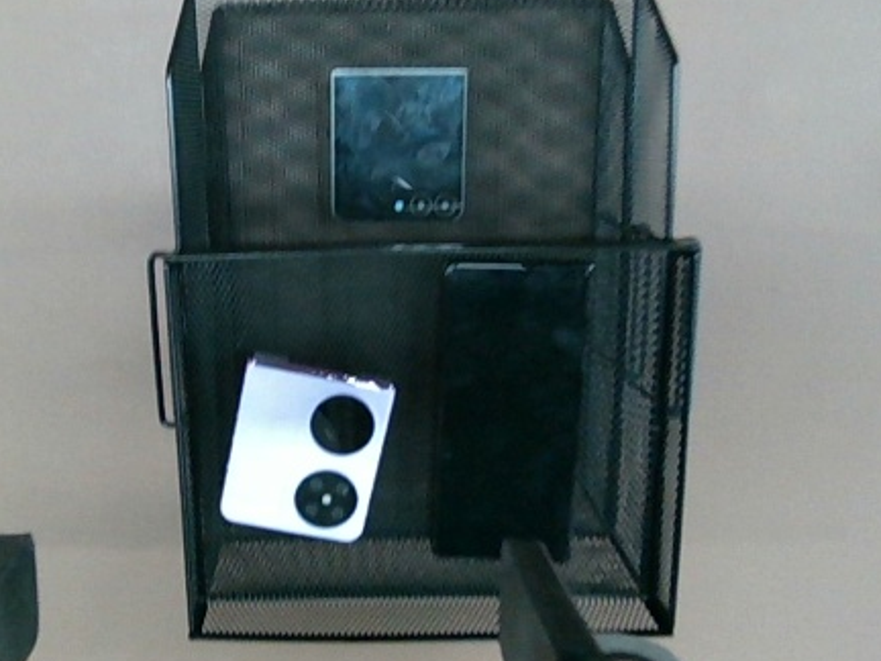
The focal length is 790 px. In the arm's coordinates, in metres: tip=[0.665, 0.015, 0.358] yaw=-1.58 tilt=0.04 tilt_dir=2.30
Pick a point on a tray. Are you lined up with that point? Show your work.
Tray: at (649, 123)
Going straight down, the gripper lands at: (322, 279)
Offset right in the picture ≈ 0.174 m
Offset up in the picture ≈ 0.096 m
Picture right, in the arm's axes = (cos(yaw), sin(yaw)) = (cos(-1.58), sin(-1.58)) = (-0.009, -1.000)
Picture up, in the arm's axes = (-sin(yaw), cos(yaw)) = (1.000, -0.009)
Move = offset right × picture right + offset up × picture up = 0.174 × (-0.009, -1.000) + 0.096 × (1.000, -0.009) = (0.094, -0.175) m
New position = tip + move = (0.665, 0.015) + (0.094, -0.175) = (0.759, -0.160) m
Distance to move = √(0.094² + (-0.175)²) = 0.199 m
Lined up (within 0.02 m)? 0.199 ≥ 0.02, so no
